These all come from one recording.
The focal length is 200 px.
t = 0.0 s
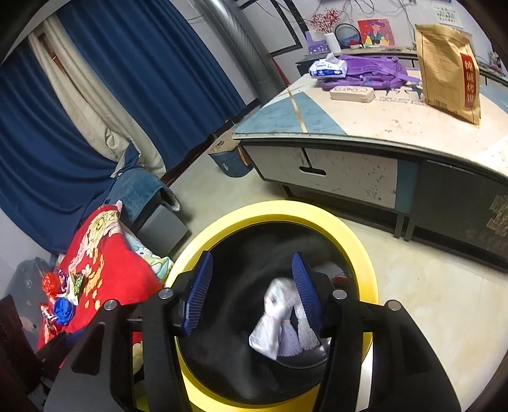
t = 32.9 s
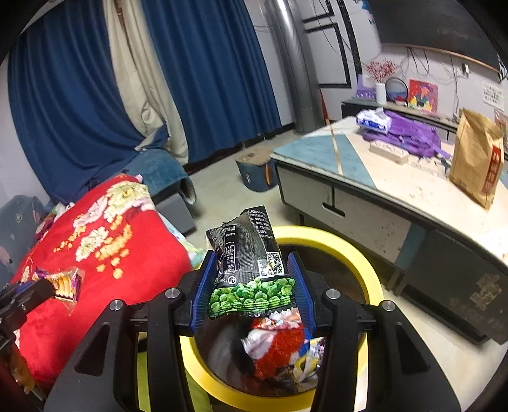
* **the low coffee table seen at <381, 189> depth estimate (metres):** 0.443
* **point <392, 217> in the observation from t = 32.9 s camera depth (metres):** 0.441
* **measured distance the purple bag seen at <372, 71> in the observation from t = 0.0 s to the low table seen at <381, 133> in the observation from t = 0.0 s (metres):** 0.389
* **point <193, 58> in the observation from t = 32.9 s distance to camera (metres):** 1.388
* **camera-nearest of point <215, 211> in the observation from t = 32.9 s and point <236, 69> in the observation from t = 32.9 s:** point <215, 211> in the observation from t = 32.9 s
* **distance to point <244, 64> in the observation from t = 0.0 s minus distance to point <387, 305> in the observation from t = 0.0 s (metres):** 1.646
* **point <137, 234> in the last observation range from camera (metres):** 0.277
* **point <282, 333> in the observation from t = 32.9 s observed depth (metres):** 0.330
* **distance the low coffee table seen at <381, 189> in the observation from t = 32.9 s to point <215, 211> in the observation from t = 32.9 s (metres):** 1.067
